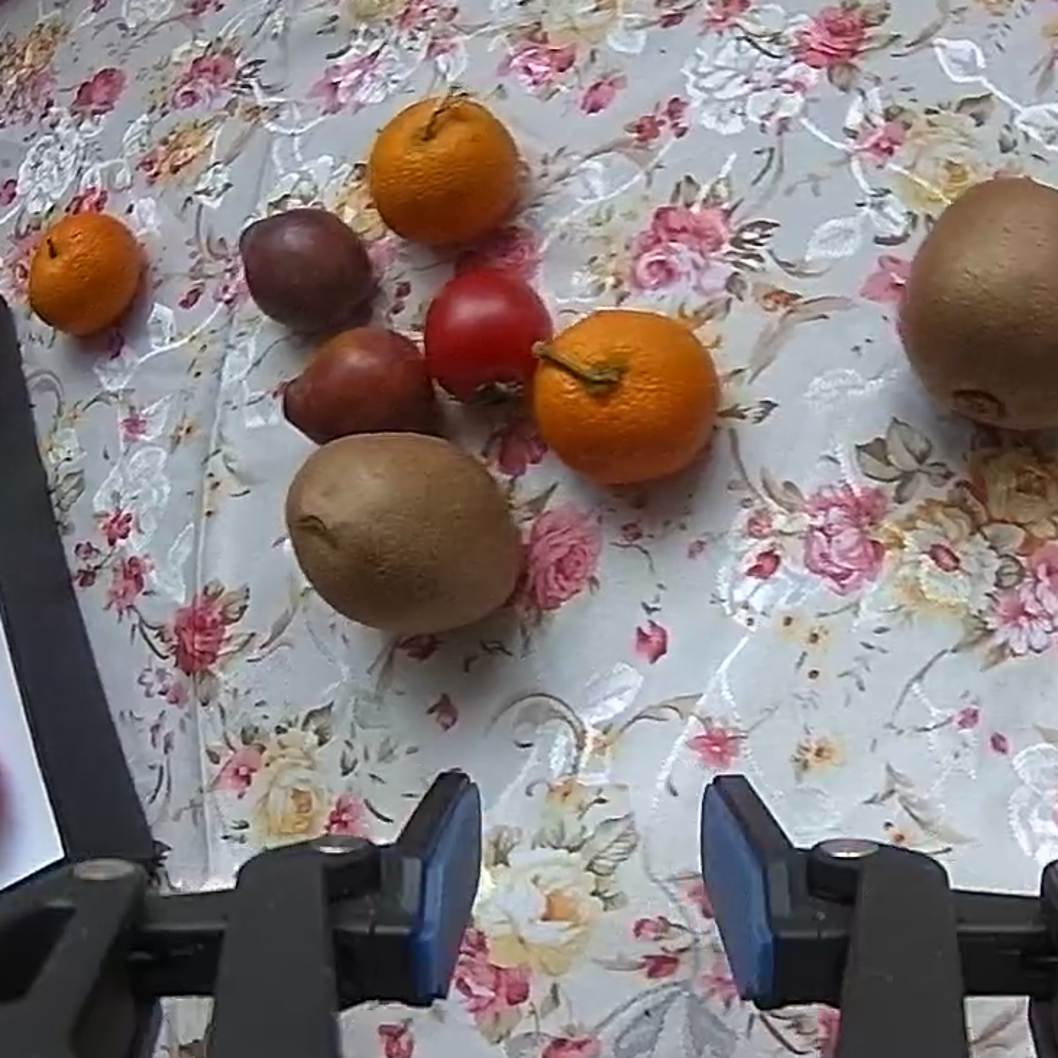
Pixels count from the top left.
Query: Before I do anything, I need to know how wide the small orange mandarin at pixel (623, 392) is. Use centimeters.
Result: 4.5
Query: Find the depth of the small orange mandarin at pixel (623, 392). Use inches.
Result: 9.7
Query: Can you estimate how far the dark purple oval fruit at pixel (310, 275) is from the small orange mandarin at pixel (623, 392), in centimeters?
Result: 10.3
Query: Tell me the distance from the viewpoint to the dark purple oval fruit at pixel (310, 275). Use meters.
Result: 0.287
